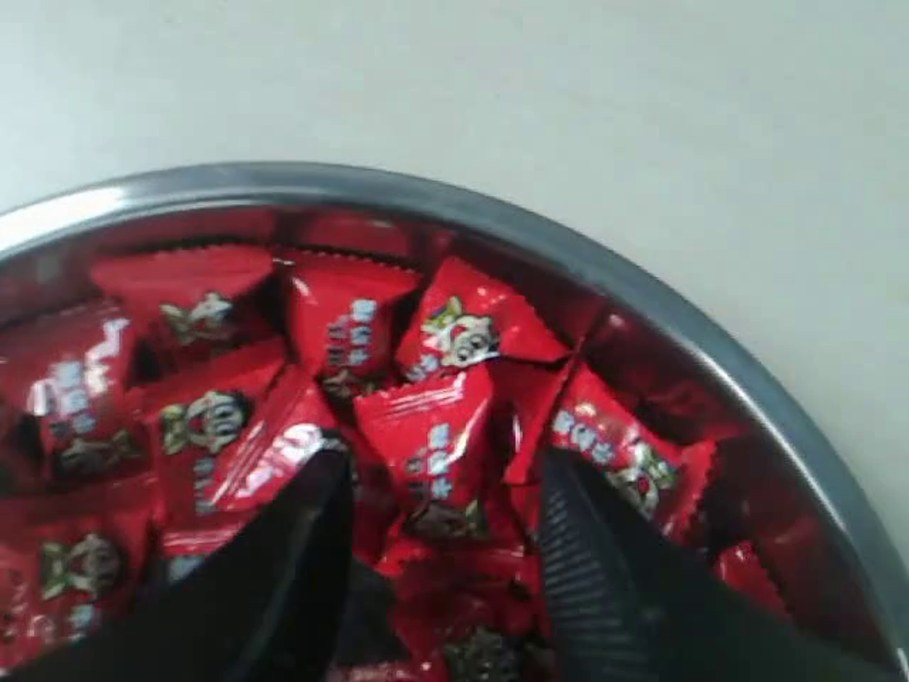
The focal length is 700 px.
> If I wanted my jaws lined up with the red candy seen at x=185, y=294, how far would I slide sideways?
4.7 cm left.
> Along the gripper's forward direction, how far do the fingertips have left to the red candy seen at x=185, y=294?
Looks like 1.8 cm.
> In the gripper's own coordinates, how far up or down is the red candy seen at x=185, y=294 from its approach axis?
Offset is 3.1 cm up.
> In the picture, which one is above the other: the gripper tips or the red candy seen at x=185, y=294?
In the picture, the red candy seen at x=185, y=294 is above the gripper tips.
